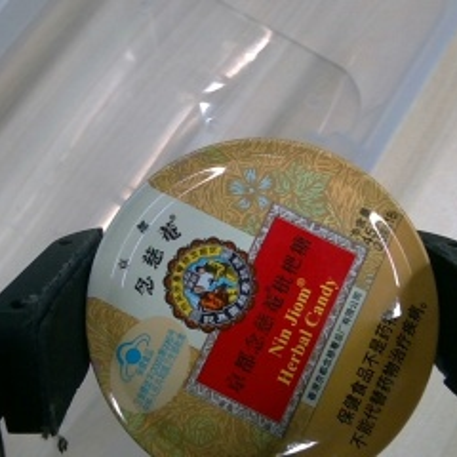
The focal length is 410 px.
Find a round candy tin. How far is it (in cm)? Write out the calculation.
Pixel: (263, 324)
Opposite edges: (90, 297), (435, 297)
Apparent size = 435 − 90 = 345 px
True size ≈ 6.7 cm
Depth = focal length × true size / apparent size = 410 × 6.7 / 345 = 8.0 cm
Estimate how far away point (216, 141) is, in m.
0.236
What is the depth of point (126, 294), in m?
0.080
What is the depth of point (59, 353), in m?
0.073
